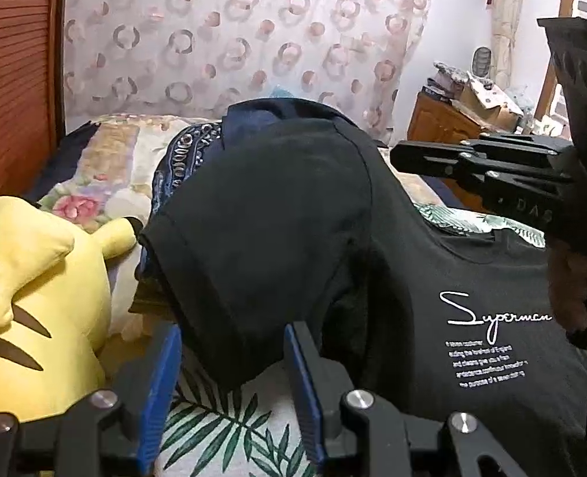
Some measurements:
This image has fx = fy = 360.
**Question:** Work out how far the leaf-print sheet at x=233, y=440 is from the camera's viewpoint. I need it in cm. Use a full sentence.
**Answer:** In camera coordinates, the leaf-print sheet at x=233, y=440 has a depth of 18.3 centimetres.

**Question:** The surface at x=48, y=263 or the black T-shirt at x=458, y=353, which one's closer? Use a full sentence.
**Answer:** Of the black T-shirt at x=458, y=353 and the surface at x=48, y=263, the camera is closer to the black T-shirt at x=458, y=353.

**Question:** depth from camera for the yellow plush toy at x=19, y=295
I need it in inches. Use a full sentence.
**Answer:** The z-distance from the camera to the yellow plush toy at x=19, y=295 is 12.3 inches.

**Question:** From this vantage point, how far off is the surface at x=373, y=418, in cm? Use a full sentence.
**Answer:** The distance from the camera to the surface at x=373, y=418 is 7.2 centimetres.

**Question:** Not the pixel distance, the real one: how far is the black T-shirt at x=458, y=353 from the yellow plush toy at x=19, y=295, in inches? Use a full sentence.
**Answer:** The real-world distance between the black T-shirt at x=458, y=353 and the yellow plush toy at x=19, y=295 is approximately 18.1 inches.

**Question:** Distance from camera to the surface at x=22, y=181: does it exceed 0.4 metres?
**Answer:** Yes

